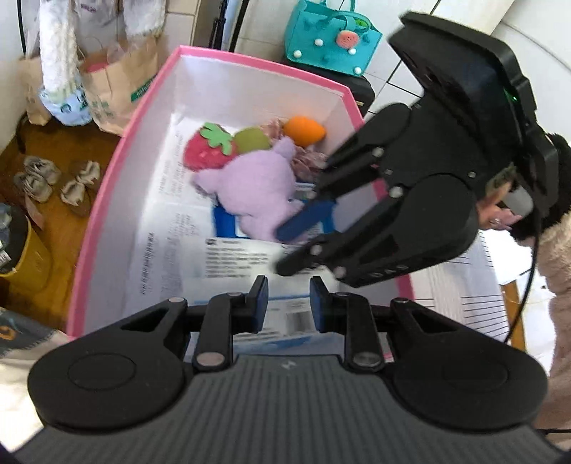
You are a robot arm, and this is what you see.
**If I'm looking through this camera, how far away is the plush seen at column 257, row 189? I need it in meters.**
0.244 meters

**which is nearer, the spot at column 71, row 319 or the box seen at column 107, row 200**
The spot at column 71, row 319

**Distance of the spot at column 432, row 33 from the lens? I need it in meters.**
0.090 meters

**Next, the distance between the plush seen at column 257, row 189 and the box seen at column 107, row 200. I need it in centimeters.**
13.8 centimeters

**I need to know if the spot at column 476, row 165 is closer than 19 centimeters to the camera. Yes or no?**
Yes

